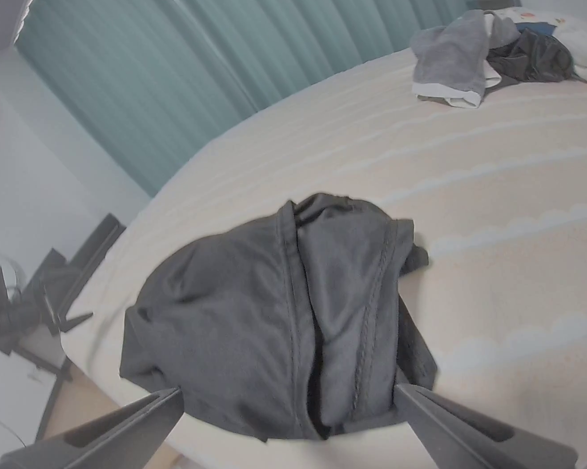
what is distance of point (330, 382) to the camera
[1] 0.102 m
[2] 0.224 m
1
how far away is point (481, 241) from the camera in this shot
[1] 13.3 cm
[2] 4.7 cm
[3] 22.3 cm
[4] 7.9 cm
1
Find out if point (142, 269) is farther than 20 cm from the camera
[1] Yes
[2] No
1
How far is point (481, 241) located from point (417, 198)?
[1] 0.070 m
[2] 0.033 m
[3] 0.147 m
1
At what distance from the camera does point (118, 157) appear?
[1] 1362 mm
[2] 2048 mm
2
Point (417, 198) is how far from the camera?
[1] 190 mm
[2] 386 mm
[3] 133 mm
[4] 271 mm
1
